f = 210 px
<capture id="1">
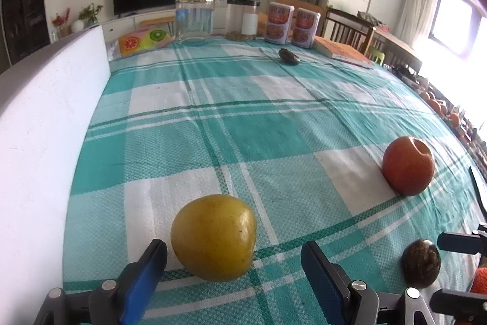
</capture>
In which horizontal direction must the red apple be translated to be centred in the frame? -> left
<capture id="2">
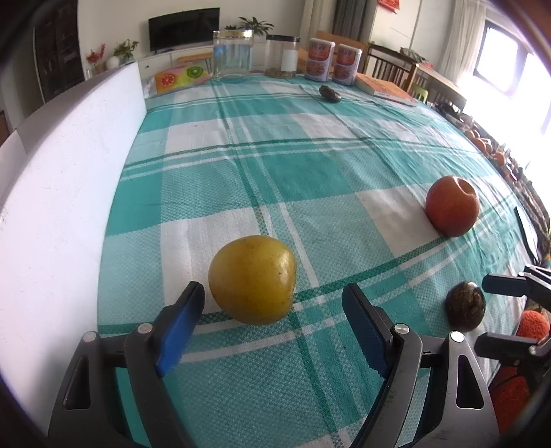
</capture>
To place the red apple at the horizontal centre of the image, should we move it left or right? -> left
